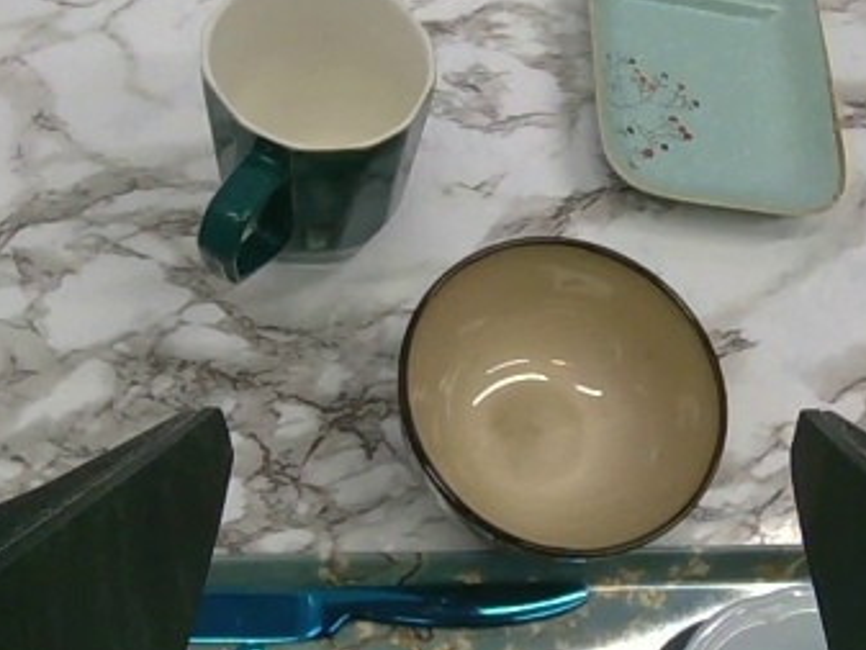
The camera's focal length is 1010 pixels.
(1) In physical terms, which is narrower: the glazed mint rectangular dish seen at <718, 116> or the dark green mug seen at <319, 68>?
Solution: dark green mug
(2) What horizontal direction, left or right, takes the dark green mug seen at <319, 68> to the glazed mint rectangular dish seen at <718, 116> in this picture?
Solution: right
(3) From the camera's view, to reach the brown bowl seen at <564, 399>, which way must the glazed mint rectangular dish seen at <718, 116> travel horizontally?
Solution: left
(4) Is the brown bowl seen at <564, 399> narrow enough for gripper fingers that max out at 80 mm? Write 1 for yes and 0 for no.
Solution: 0
